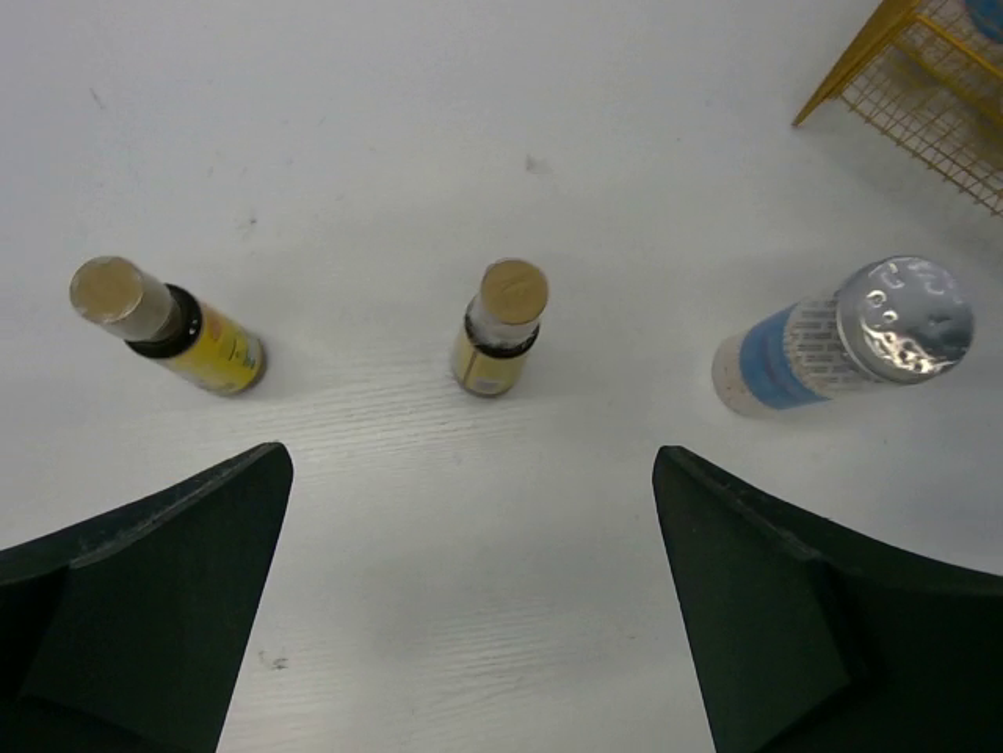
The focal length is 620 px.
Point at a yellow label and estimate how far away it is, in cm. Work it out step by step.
Location: (224, 360)
Endpoints: (198, 384), (237, 325)
Apparent size = √((237 − 198)² + (384 − 325)²) = 71 px
Physical size ≈ 3.7 cm
Depth = focal length × physical size / apparent size = 620 × 3.7 / 71 = 32.3 cm
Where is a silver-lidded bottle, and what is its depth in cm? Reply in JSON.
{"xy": [897, 325], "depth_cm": 26.6}
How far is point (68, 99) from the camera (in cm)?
39.7
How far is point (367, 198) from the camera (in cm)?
40.5
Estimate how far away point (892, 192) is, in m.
0.444
